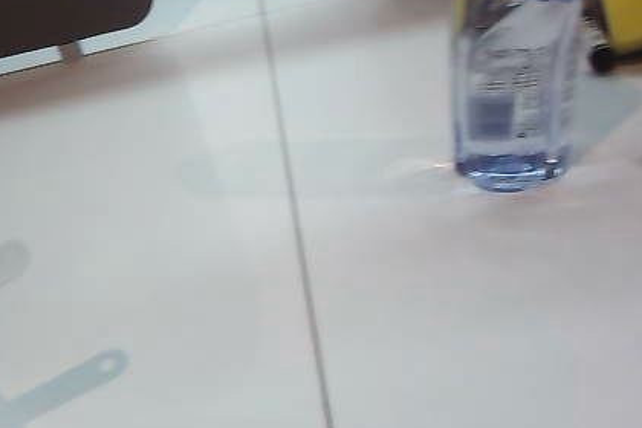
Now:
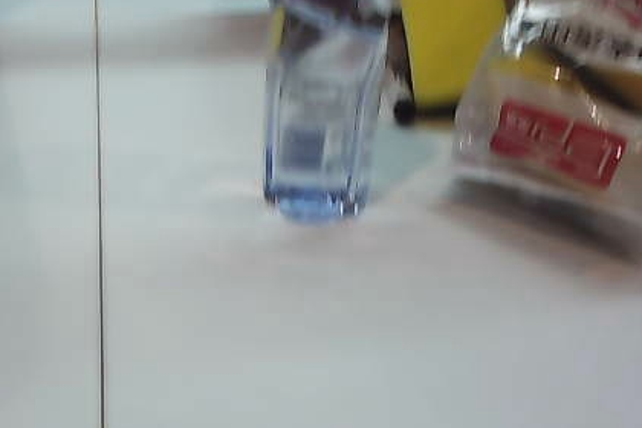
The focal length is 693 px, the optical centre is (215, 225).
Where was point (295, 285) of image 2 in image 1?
[501, 258]
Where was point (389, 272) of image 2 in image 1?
[603, 237]
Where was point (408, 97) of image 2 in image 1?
[604, 42]
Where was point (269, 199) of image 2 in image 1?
[462, 171]
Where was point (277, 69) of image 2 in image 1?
[462, 46]
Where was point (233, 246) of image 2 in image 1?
[429, 224]
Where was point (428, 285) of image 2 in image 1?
out of view
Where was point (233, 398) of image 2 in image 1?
[449, 374]
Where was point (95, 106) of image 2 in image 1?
[274, 99]
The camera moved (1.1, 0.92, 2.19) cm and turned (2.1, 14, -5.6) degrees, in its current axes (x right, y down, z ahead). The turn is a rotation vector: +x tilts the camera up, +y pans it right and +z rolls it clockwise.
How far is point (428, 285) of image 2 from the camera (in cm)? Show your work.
Match in image 1: out of view, so can't triangulate
Estimated depth ~ 35.0 cm
